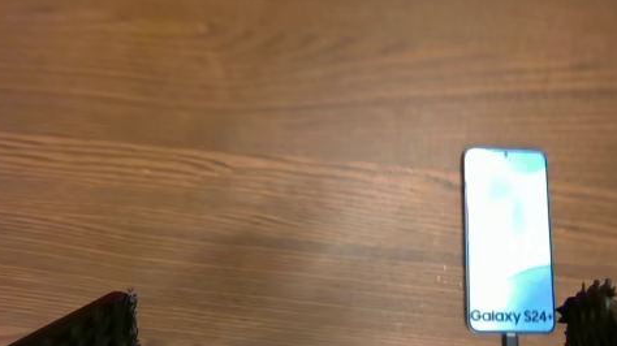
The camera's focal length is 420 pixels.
What's the biggest dimension of the phone?

157 mm.

How wide does the hand have to open to take the phone?

74 mm.

